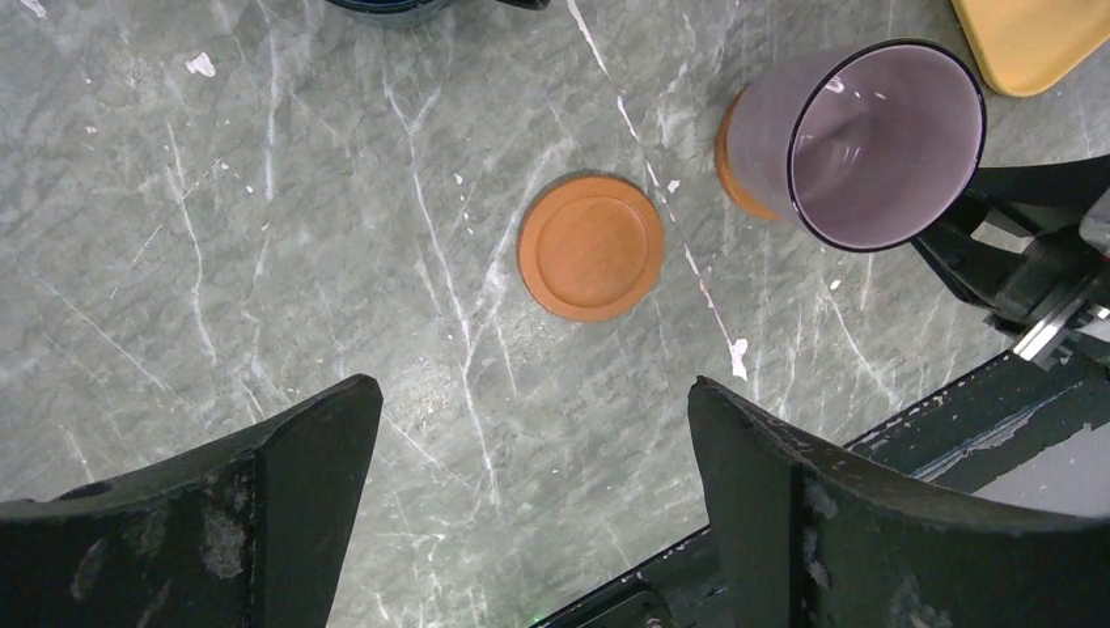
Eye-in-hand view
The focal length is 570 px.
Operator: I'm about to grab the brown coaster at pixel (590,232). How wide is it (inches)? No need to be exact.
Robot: about 4 inches
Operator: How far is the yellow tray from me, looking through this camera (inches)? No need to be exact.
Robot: about 14 inches
